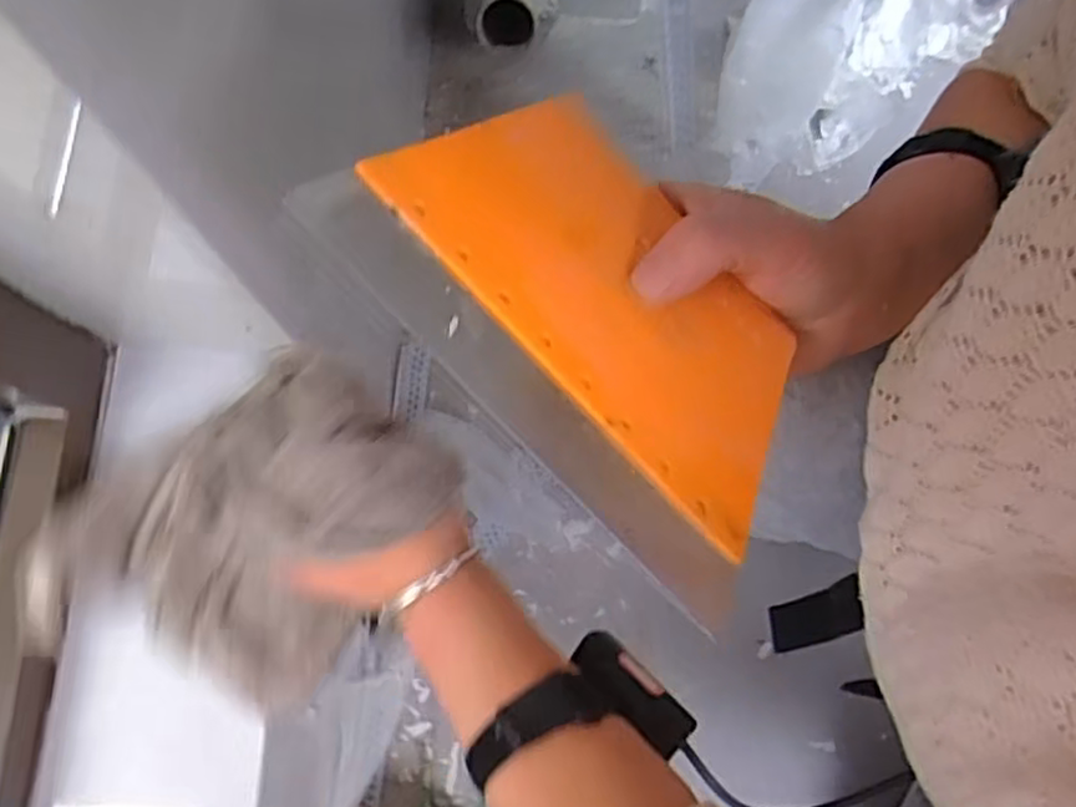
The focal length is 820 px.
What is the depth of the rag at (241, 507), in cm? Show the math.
Opposite edges: (29, 633), (457, 463)
True size across the line of sight ≈ 24.3 cm
Size in pixels = √((457 - 29)² + (633 - 463)²) = 461 px
Depth = focal length × true size / size in pixels = 820 × 24.3 / 461 = 43.2 cm
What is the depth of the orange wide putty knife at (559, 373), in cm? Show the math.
Opposite edges: (302, 187), (727, 619)
True size across the line of sight ≈ 19.8 cm
Size in pixels = √((727 - 302)² + (619 - 187)²) = 606 px
Depth = focal length × true size / size in pixels = 820 × 19.8 / 606 = 26.8 cm
